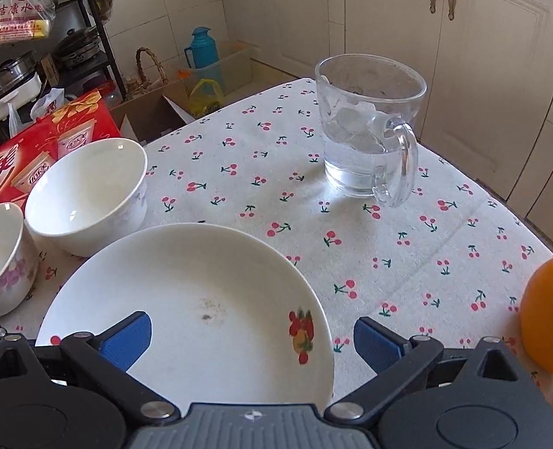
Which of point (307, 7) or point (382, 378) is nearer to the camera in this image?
point (382, 378)

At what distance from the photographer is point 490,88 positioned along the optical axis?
0.687 meters

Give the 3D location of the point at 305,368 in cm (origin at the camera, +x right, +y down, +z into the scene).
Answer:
(1.6, 7.5, 15.6)

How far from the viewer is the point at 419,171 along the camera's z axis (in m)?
0.274

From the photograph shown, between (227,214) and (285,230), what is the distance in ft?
0.161

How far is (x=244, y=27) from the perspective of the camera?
1442mm

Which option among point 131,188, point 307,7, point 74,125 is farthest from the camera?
point 307,7

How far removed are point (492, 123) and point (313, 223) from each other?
2.739ft

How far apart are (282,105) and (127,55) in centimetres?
140.1

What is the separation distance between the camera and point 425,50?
79.3 centimetres

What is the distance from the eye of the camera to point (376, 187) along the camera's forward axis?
241 millimetres

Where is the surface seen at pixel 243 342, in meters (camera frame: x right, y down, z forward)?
(-0.019, 0.072, 0.186)

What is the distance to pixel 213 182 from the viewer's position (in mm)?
276

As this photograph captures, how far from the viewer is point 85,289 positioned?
185 millimetres

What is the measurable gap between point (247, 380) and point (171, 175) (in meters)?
0.197

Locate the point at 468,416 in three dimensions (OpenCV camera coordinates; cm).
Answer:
(3.8, 3.6, 4.5)

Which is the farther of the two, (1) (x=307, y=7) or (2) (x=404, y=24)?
(1) (x=307, y=7)

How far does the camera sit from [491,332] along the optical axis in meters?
0.175

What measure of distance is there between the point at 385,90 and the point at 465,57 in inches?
29.89

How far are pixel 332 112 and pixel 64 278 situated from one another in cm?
24.1

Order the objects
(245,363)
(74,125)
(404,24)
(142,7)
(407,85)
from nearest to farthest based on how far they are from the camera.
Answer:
(245,363) → (407,85) → (74,125) → (404,24) → (142,7)

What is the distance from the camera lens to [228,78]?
1.462 m

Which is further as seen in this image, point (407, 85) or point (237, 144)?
point (237, 144)
